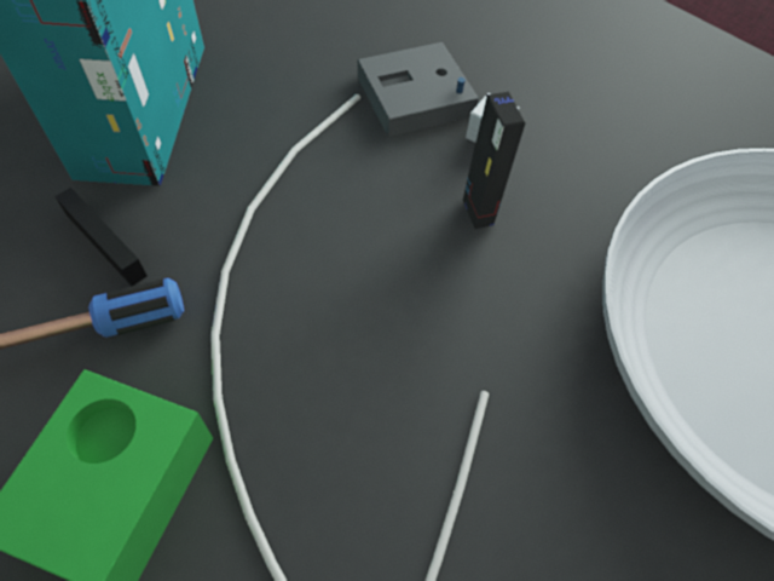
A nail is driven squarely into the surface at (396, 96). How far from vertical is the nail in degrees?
about 0°

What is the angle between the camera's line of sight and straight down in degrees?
about 32°

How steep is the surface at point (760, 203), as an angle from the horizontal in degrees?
about 28°

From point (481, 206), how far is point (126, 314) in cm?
about 20.6 centimeters

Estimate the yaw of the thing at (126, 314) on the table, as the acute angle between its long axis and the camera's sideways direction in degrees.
about 19°

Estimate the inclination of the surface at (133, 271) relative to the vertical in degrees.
about 0°

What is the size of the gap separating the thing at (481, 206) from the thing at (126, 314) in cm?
about 17.9 centimeters

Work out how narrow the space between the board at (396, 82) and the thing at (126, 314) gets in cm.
about 17.6 centimeters

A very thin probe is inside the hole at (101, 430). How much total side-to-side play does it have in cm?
about 3.0 centimeters

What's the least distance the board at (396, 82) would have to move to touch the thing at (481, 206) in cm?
about 6.8 centimeters

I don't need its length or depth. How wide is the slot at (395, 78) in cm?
about 1.1 centimeters

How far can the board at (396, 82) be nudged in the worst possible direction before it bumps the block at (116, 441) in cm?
about 23.1 centimeters

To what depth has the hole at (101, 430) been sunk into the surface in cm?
about 1.1 centimeters

